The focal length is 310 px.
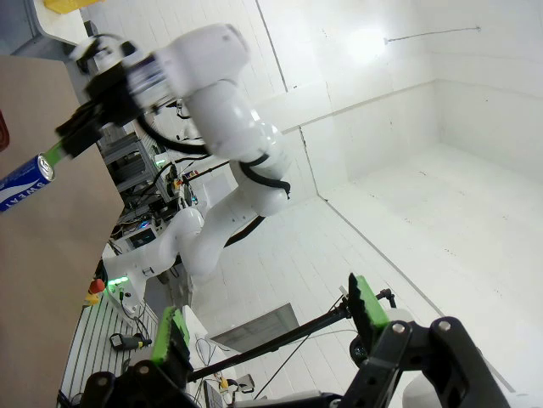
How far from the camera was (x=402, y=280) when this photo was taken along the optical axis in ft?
8.676

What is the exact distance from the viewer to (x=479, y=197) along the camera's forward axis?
308.2cm

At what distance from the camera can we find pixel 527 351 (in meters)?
1.546

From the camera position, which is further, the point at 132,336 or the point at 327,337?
the point at 327,337

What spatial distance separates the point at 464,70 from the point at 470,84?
209 mm

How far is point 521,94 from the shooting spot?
8.282 ft

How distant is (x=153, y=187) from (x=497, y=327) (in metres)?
3.151

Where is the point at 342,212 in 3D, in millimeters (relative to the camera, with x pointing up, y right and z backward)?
(88, 830, -3934)

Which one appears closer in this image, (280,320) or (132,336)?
(132,336)

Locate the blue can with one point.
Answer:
(21, 180)

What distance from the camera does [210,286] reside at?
12.123ft

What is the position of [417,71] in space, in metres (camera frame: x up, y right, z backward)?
(2.098, 1.975, -3.727)

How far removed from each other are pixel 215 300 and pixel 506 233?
10.866ft

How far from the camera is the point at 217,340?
121.4 centimetres

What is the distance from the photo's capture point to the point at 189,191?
3011 millimetres

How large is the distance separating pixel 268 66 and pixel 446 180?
2.709m

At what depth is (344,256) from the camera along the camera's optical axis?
3.241 meters

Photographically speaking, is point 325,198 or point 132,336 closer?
point 132,336
